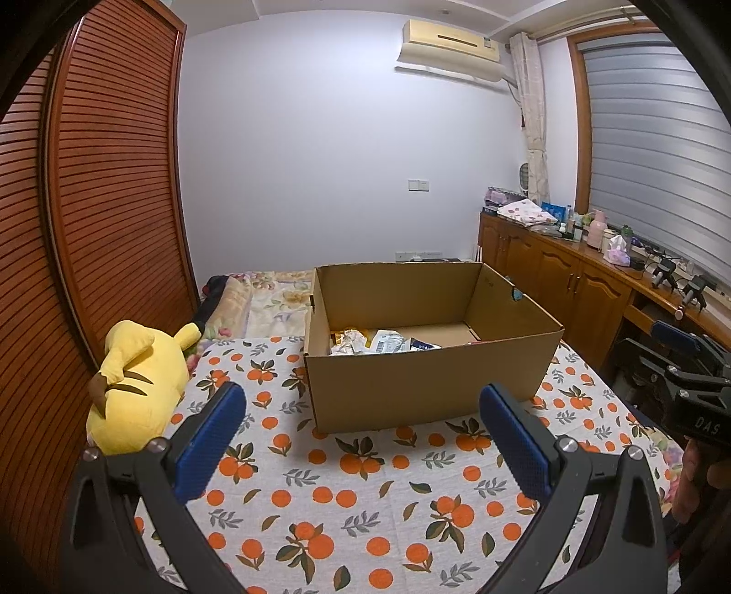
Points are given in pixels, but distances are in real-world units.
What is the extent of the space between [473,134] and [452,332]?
2143 millimetres

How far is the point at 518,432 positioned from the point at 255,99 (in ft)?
7.523

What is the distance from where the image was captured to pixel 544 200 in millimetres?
1764

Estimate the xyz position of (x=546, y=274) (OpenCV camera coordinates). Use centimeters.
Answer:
(116.7, -18.5, 151.5)

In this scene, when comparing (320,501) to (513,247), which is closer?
(320,501)

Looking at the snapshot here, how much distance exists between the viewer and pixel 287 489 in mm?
237

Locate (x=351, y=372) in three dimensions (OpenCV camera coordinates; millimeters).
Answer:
(-11, 65, 260)

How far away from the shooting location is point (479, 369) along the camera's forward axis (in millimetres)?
284

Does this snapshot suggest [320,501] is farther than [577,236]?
No

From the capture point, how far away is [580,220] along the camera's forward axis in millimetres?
1436

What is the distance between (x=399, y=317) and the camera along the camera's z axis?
1.679 feet

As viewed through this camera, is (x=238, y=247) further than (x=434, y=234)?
No

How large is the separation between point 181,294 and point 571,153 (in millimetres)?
2585

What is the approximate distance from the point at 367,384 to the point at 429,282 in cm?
27.2

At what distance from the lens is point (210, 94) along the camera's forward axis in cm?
144.5

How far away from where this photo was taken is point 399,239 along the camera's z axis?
2.256 m

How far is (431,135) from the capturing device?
187.8 cm
